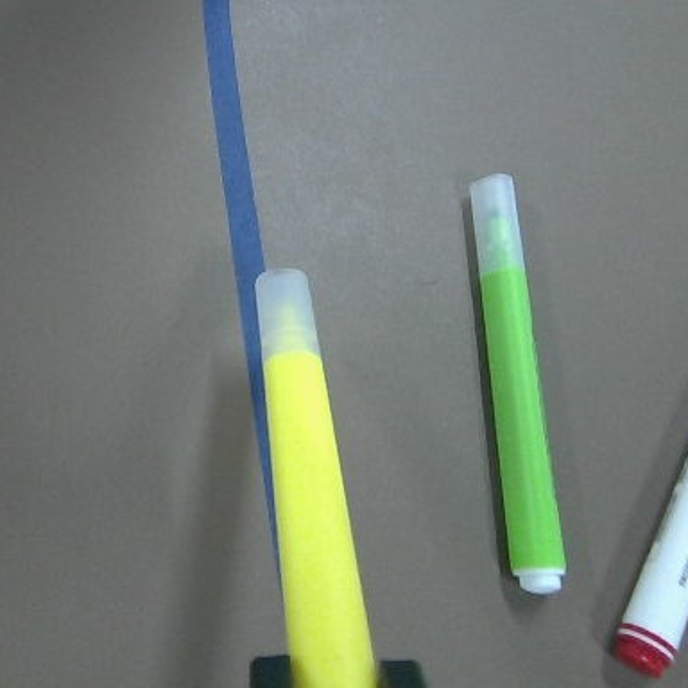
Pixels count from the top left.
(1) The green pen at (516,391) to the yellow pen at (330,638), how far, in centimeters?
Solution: Around 13.4 centimeters.
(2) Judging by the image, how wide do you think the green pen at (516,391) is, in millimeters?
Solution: Around 15 millimeters.
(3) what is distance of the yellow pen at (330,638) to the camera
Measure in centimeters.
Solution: Around 14.7 centimeters.
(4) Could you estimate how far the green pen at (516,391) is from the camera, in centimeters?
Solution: Around 26.0 centimeters.
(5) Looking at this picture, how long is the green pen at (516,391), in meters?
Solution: Around 0.136 meters.
